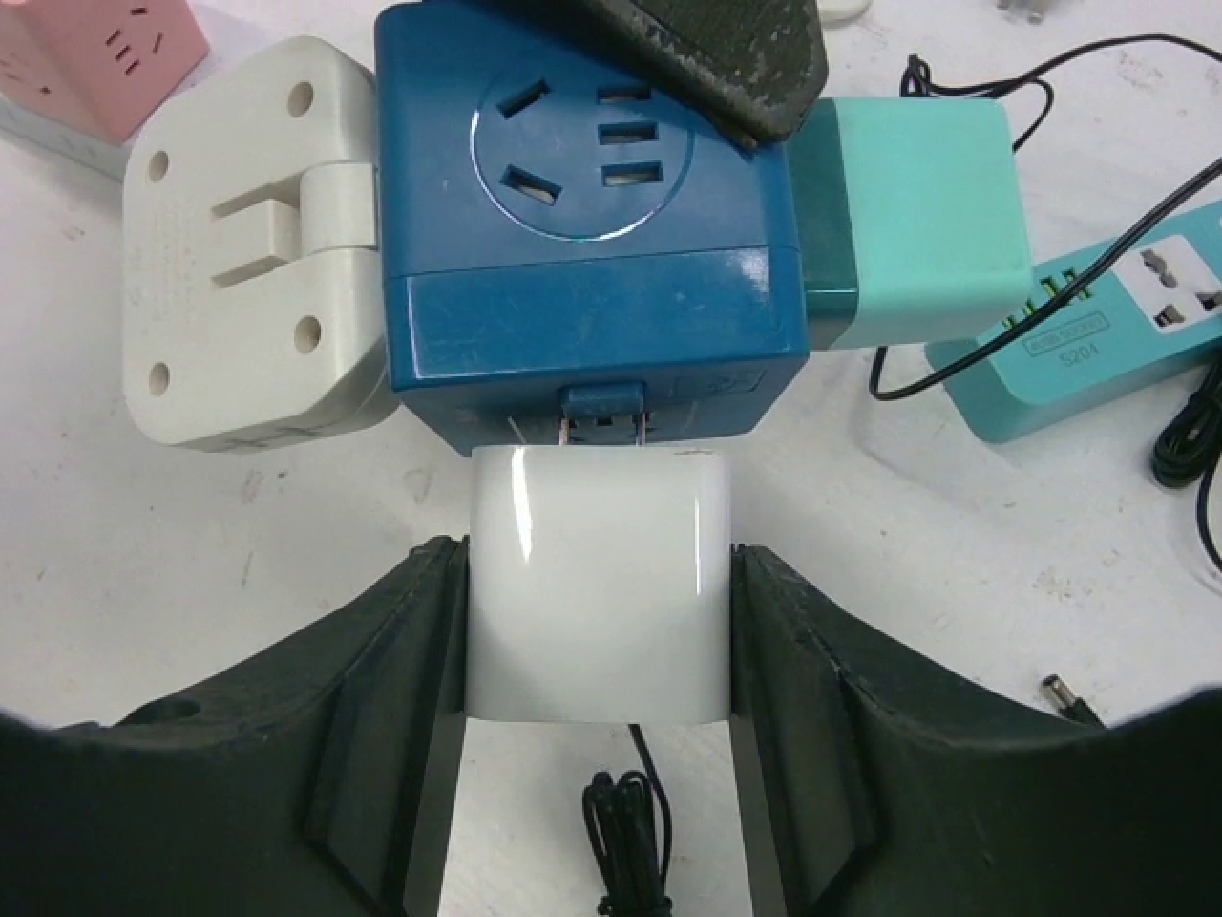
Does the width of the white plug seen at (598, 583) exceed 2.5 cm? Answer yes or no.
yes
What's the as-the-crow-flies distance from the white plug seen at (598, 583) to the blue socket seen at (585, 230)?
5.0 cm
